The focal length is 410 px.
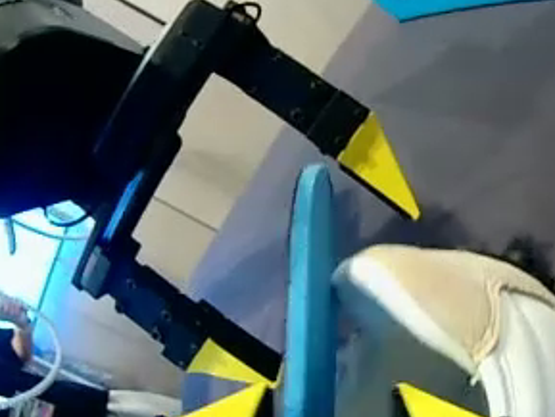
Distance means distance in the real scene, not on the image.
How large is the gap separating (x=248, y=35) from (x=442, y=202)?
0.20 meters

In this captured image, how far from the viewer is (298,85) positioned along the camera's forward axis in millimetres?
135

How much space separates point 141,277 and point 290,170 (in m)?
0.47

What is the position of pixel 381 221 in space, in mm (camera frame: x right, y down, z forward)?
(86, 11, 329)

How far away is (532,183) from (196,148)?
159.8 cm

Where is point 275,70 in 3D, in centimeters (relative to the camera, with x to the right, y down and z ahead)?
(-0.2, -4.9, 13.7)

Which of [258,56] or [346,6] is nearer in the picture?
[258,56]

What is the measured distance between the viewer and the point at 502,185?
0.23 meters

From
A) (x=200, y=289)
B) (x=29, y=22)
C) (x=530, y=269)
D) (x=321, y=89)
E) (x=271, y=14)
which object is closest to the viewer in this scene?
(x=29, y=22)

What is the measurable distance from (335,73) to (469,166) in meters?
0.47

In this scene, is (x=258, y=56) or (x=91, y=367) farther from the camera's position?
(x=91, y=367)

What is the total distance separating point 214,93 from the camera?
5.160 ft

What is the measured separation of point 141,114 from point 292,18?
5.302ft

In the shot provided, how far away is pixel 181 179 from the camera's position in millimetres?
1784

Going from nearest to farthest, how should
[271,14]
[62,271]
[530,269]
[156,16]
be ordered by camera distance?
1. [530,269]
2. [156,16]
3. [271,14]
4. [62,271]

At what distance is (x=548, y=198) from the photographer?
189mm

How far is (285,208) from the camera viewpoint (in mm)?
552

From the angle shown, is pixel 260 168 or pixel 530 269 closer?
pixel 530 269

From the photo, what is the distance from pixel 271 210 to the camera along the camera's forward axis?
0.60 meters

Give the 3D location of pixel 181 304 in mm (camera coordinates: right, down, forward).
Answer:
(-41, 39, 162)

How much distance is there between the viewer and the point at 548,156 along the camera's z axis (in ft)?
0.66

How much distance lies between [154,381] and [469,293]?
2344mm

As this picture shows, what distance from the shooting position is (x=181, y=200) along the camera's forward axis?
184.1cm
